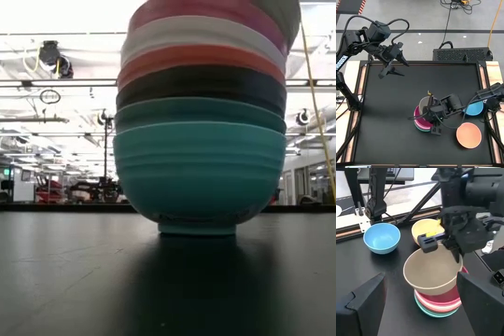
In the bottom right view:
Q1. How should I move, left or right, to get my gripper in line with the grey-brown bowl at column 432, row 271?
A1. Right

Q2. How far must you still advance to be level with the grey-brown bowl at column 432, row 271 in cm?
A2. 29.5 centimetres

